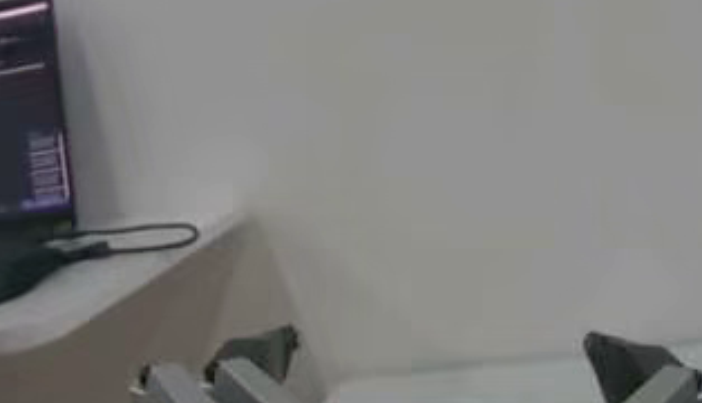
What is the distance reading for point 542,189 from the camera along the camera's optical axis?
73.3 centimetres

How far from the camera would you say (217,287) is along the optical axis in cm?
85.6

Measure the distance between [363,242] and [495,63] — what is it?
0.772 ft

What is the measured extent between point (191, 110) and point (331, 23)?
0.19 metres

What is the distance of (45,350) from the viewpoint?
36.87 inches

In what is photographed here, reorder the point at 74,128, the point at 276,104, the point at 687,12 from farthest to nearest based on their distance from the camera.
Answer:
the point at 74,128
the point at 276,104
the point at 687,12

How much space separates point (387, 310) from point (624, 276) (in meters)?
0.25

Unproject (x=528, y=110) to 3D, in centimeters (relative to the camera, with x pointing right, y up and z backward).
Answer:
(17.9, 9.1, -72.4)

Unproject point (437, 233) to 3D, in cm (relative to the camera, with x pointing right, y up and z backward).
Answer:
(9.2, -3.3, -77.3)

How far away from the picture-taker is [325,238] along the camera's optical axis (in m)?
0.81

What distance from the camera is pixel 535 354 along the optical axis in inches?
29.94

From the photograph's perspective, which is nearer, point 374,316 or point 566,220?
point 566,220

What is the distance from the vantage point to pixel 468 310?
0.78 meters

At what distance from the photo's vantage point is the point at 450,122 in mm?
749

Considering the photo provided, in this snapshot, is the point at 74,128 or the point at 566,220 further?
the point at 74,128

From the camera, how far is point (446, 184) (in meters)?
0.76

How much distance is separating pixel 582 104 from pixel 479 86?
104 millimetres

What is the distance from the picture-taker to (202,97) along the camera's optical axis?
82.1 centimetres

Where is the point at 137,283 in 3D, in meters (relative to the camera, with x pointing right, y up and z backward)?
(-0.167, -0.064, -0.602)

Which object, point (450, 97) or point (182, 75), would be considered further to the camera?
point (182, 75)

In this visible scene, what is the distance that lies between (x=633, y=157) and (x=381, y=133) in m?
0.26

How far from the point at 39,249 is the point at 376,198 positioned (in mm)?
325

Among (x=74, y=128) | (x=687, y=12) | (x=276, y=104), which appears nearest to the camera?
(x=687, y=12)
